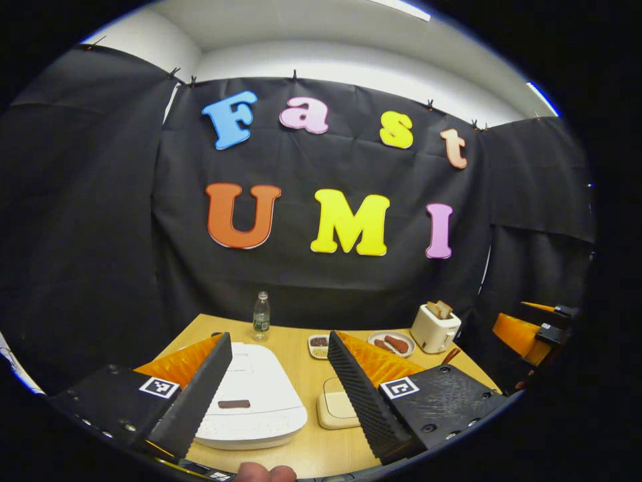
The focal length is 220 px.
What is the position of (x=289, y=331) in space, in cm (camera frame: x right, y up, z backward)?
(-10.8, -39.5, -74.4)

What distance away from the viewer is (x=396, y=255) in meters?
0.926

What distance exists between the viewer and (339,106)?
815 mm

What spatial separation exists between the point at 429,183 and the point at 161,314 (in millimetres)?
1442

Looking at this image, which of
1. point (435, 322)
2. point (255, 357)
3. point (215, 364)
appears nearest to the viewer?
point (215, 364)

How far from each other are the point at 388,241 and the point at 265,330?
65.6 centimetres

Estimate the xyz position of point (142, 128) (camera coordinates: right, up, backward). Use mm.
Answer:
(-715, 557, -533)

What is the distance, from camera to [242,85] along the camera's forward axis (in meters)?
0.726

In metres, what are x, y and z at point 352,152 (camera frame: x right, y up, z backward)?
(0.146, 0.427, -0.845)

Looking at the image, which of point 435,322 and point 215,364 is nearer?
point 215,364

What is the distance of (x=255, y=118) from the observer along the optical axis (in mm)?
771

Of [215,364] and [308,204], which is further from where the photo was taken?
[308,204]

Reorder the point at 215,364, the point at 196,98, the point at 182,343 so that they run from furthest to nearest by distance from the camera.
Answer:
the point at 196,98, the point at 182,343, the point at 215,364

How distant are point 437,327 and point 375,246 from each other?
47.0 cm

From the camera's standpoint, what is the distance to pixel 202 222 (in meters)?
0.791

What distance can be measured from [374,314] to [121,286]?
1.116 meters

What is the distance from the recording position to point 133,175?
55.9cm

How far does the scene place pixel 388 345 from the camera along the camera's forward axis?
0.672m

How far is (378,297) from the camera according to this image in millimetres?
930

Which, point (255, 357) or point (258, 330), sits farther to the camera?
point (258, 330)

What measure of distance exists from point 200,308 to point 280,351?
1.569 ft

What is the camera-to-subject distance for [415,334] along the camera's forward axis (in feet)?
2.435

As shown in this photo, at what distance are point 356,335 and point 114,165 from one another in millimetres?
1203
